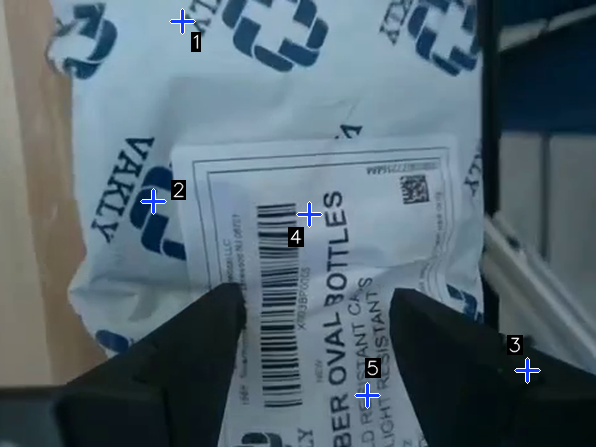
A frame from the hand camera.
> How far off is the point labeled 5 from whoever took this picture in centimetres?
12.1 centimeters
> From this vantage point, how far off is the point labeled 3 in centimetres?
6.4 centimeters
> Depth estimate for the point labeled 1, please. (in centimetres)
10.5 centimeters
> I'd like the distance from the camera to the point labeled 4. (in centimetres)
11.4 centimeters
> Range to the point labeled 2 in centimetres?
10.8 centimeters
